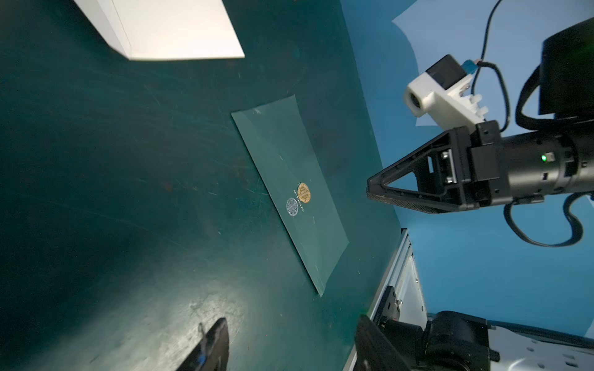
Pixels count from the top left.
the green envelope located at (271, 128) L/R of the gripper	left
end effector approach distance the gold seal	17.5 centimeters
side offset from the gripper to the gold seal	right: 1.4 centimeters
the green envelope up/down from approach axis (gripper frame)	up: 5.2 centimeters
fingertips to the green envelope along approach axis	18.1 centimeters
